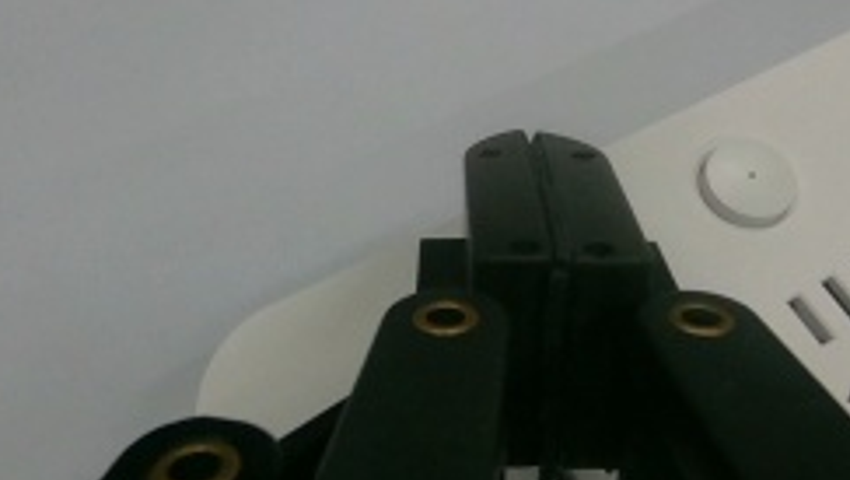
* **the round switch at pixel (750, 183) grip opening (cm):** 1.5
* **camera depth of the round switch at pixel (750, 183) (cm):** 11.8
